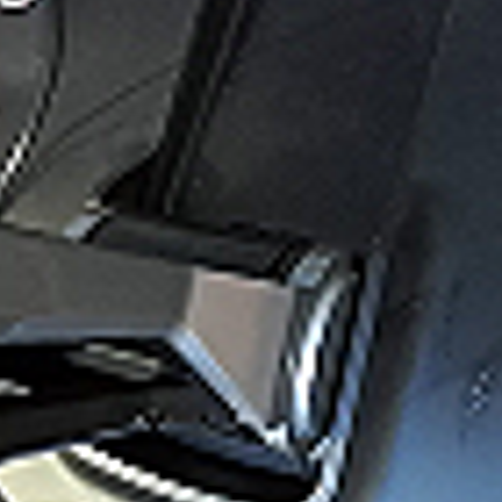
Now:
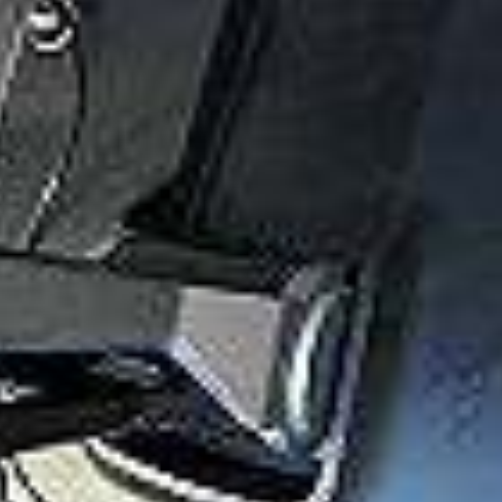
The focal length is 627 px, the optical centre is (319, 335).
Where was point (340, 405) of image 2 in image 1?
[341, 403]
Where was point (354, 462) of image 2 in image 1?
[355, 463]
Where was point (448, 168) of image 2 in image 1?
[457, 152]
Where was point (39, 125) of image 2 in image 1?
[3, 89]
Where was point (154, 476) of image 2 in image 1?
[135, 477]
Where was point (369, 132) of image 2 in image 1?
[369, 112]
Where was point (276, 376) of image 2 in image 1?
[283, 370]
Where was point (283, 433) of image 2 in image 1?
[285, 433]
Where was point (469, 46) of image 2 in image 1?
[482, 23]
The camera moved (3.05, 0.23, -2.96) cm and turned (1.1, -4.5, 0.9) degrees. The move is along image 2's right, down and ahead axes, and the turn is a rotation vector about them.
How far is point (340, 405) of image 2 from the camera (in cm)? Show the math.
Same point in image 1: (341, 403)
Lens distortion: small
Corrected for the turn = (341, 403) rotated by (-1.1, 4.5, -0.9) degrees = (392, 415)
Disparity in x = 392 − 340 = 52 px
Pixels from centre = 392 − 319 = 73 px
Depth = (focal length × move right − pixels from centre × move ahead) / disparity = (627 × 3.05 − 73 × (-2.96)) / 52 = (1912.35 − (-216.08)) / 52 = 2128.43 / 52 = 40.9 cm
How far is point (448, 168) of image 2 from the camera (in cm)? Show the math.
Same point in image 1: (457, 152)
Lens distortion: small
Corrected for the turn = (457, 152) rotated by (-1.1, 4.5, -0.9) degrees = (506, 159)
Disparity in x = 506 − 448 = 58 px
Pixels from centre = 506 − 319 = 187 px
Depth = (focal length × move right − pixels from centre × move ahead) / disparity = (627 × 3.05 − 187 × (-2.96)) / 58 = (1912.35 − (-553.52)) / 58 = 2465.87 / 58 = 42.5 cm
